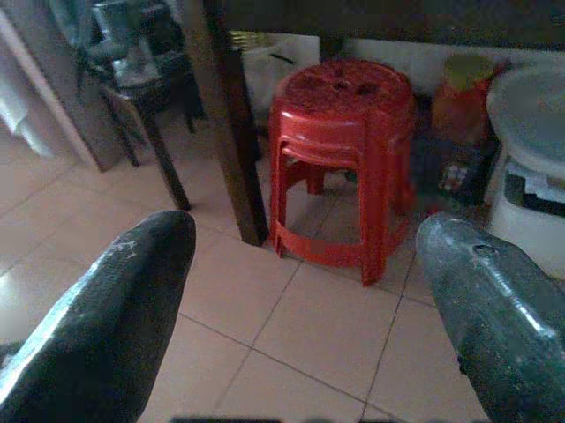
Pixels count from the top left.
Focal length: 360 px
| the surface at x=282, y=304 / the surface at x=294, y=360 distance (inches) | 5.5 |
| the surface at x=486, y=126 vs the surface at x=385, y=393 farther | surface at x=486, y=126 |
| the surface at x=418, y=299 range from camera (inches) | 34.4 |
